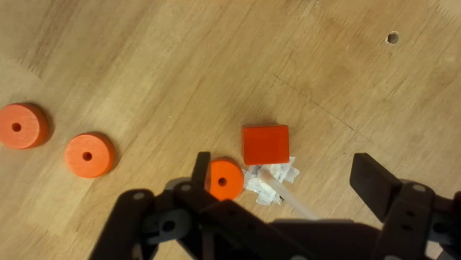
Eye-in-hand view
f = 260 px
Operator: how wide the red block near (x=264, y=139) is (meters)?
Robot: 0.034 m
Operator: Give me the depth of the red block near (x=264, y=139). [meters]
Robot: 0.190 m
